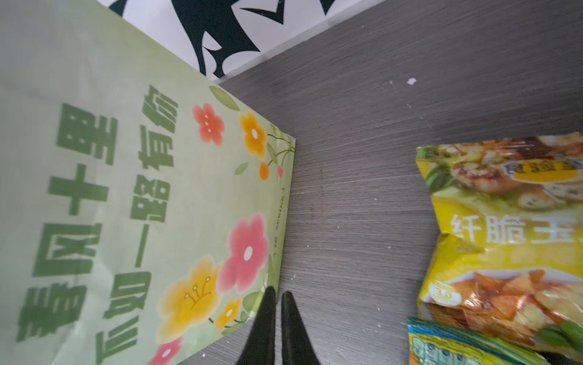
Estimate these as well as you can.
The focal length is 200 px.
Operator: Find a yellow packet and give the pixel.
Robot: 505,236
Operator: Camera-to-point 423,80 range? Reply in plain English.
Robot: The camera is 21.0 centimeters from point 423,80.
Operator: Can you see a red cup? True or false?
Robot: false
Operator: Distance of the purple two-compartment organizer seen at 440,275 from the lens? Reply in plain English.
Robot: The camera can't see the purple two-compartment organizer from here.
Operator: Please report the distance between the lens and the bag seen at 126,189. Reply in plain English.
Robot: Its depth is about 10.6 centimeters.
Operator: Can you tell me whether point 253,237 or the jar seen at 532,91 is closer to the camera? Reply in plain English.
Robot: I don't see any jar in this image.
